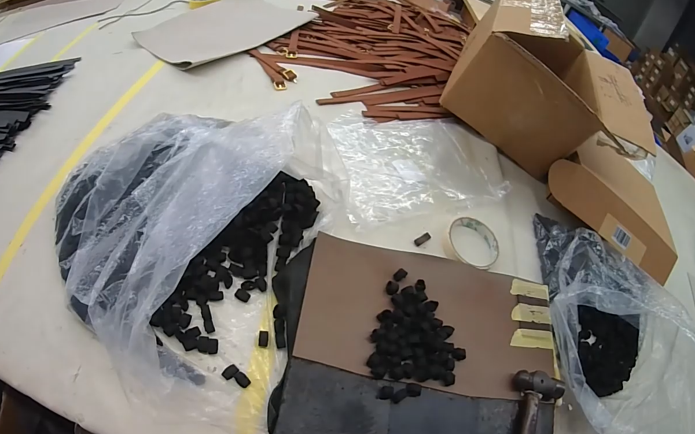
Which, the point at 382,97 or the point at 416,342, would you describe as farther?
the point at 382,97

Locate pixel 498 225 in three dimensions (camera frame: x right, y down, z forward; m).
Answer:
(0.233, 0.008, 0.514)

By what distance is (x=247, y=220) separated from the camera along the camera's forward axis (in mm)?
405

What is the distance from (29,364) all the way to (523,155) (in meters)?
0.832

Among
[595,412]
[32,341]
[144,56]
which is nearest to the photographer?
[32,341]

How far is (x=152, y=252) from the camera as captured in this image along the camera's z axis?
25.3 centimetres

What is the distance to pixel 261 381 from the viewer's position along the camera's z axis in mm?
327

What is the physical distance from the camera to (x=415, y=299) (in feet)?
1.295

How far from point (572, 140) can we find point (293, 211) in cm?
51.5

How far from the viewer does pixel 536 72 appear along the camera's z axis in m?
0.500

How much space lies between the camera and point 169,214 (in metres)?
0.286

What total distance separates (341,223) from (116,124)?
0.411 m

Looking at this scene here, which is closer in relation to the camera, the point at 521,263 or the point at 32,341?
the point at 32,341

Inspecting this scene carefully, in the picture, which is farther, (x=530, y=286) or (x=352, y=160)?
(x=352, y=160)

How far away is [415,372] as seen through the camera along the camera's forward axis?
34.1cm

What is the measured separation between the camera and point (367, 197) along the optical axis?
1.574 ft

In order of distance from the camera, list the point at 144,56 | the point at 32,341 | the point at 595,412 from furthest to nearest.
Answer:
the point at 144,56
the point at 595,412
the point at 32,341

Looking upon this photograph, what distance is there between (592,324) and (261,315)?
52.8 cm

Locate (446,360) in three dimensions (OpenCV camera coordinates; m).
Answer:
(0.112, 0.153, 0.355)

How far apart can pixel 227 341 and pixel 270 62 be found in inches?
21.13

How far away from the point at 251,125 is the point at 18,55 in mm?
853

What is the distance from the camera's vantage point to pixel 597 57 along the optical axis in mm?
640

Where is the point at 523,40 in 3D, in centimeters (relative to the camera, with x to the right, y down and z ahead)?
(40.7, -40.3, 66.6)
